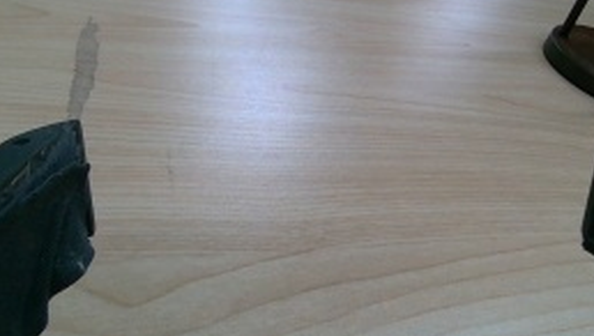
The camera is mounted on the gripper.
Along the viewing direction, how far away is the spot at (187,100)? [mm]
approx. 208 mm
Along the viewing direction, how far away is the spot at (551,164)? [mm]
approx. 238 mm
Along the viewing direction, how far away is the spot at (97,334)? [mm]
approx. 129 mm
